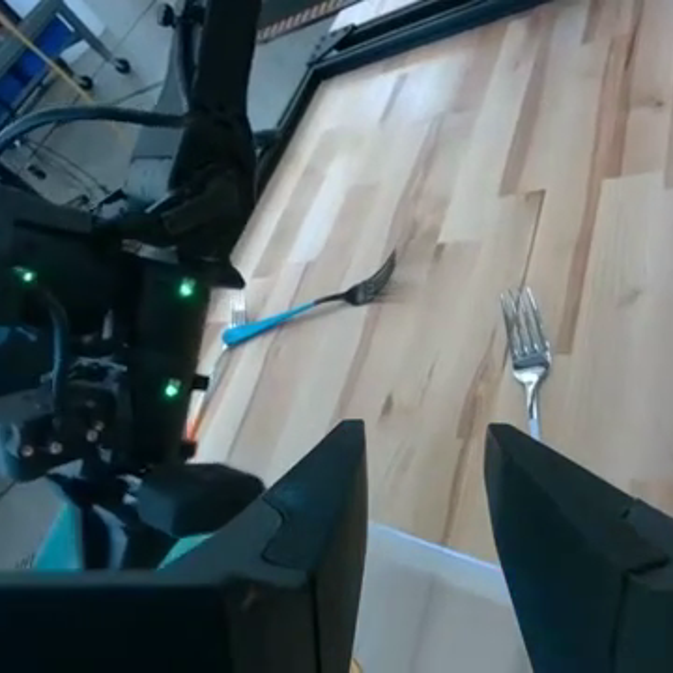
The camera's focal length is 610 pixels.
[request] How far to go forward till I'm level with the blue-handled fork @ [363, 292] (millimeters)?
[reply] About 411 mm.
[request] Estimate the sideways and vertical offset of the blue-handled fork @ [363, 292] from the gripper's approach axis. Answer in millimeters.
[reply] 19 mm left, 83 mm down.
